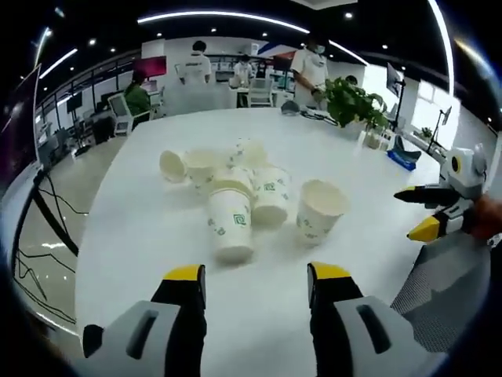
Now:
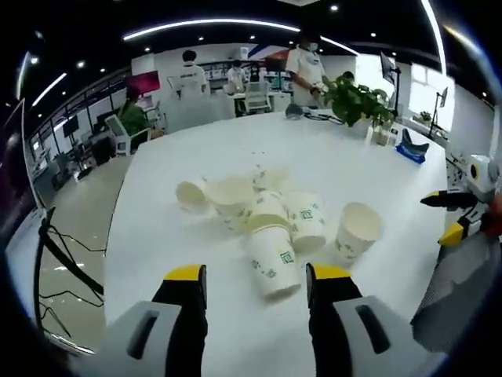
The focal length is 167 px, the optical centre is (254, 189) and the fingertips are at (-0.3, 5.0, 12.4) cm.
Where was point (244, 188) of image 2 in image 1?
[216, 159]
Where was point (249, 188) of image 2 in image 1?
[222, 160]
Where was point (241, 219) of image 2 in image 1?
[209, 185]
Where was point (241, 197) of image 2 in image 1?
[211, 165]
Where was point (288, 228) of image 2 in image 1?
[248, 195]
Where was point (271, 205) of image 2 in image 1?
[238, 176]
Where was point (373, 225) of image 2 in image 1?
[336, 201]
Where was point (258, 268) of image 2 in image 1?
[212, 226]
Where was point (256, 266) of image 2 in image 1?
[210, 224]
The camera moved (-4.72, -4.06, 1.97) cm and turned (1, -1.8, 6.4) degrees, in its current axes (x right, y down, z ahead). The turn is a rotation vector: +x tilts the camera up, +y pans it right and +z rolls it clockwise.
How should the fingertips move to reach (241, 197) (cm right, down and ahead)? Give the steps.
Match in image 1: (211, 165)
Lens distortion: small
With the camera's turn undone = (211, 165) rotated by (-1, 1.8, -6.4) degrees = (214, 173)
Disparity in x = 214 − 241 = -27 px
Pixels from centre = 214 − 254 = -40 px
Depth = (focal length × move right − pixels from centre × move ahead) ÷ disparity = (167 × (-4.72) − (-40) × 1.97) ÷ (-27) = (-788.24 − (-78.8)) ÷ (-27) = -709.44 ÷ (-27) = 26.3 cm
Right of the camera ≈ -2.2 cm
Down from the camera ≈ 1.3 cm
From the fingertips = (right, down, depth) − fingertips = (-2.2, 1.3, 26.3) − (-0.3, 5.0, 12.4) = (-1.9, -3.7, 13.9) cm
Would closing now pinch that exact spot? no
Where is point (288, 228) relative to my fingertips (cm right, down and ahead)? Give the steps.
Match in image 1: (248, 195)
Lens distortion: small
With the camera's turn undone = (248, 195) rotated by (-1, 1.8, -6.4) degrees = (254, 198)
Disparity in x = 254 − 288 = -34 px
Pixels from centre = 254 − 254 = 0 px
Depth = (focal length × move right − pixels from centre × move ahead) ÷ disparity = (167 × (-4.72) − 0 × 1.97) ÷ (-34) = (-788.24 − 0) ÷ (-34) = -788.24 ÷ (-34) = 23.2 cm
Right of the camera ≈ 4.8 cm
Down from the camera ≈ 5.6 cm
From the fingertips = (right, down, depth) − fingertips = (4.8, 5.6, 23.2) − (-0.3, 5.0, 12.4) = (5.1, 0.6, 10.8) cm
Would closing now pinch that exact spot? no
